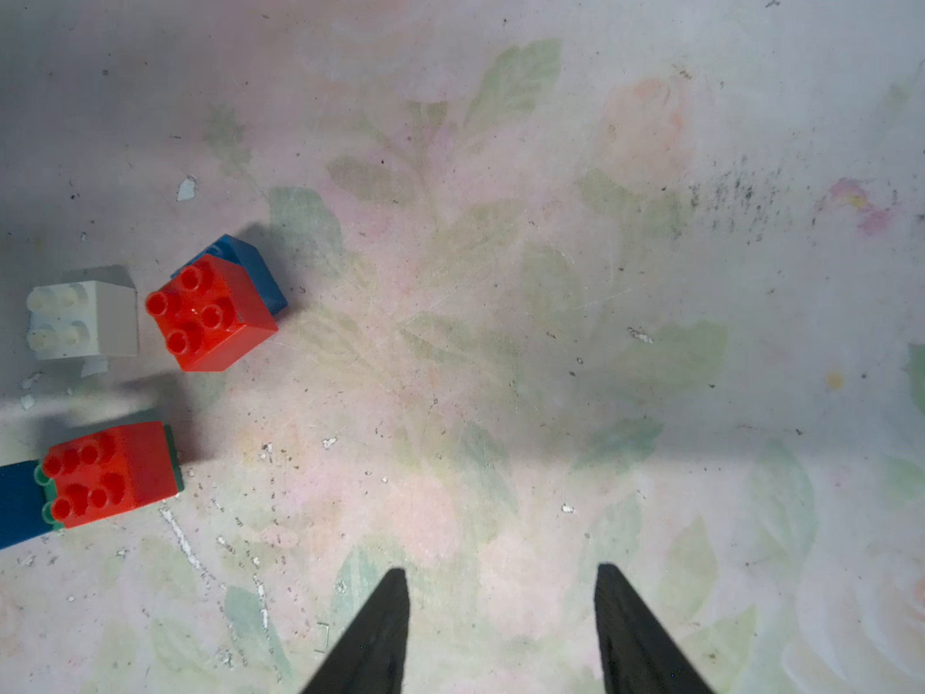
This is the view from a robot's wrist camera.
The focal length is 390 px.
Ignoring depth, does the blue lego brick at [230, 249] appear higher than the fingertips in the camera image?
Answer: Yes.
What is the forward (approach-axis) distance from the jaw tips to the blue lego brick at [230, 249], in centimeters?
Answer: I'd say 11 cm.
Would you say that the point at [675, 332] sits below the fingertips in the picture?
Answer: No.
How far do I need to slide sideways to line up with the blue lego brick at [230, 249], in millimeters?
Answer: That's 116 mm left.
